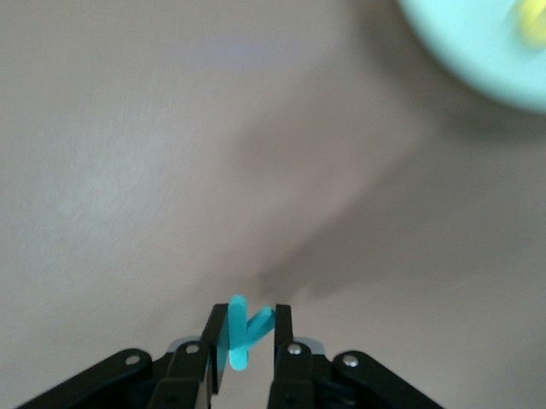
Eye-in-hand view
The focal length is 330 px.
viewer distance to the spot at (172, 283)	19.5 centimetres
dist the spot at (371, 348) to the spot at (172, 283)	12.9 centimetres
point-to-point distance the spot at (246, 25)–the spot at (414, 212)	13.6 centimetres
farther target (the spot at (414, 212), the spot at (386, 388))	the spot at (414, 212)
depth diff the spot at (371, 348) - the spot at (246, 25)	3.8 centimetres
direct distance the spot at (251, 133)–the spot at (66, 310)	15.4 centimetres
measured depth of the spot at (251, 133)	17.8 centimetres
